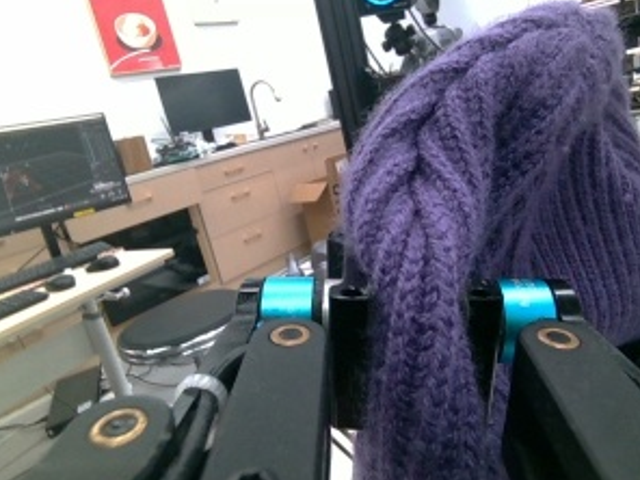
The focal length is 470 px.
The actual distance between the spot at pixel column 176, row 202 and the spot at pixel column 11, row 409 is close to 47.3 inches.
As far as I can tell, the spot at pixel column 392, row 295 is 3.2 inches from the camera.
From where the picture was taken, the spot at pixel column 176, row 202 is about 101.5 inches away.
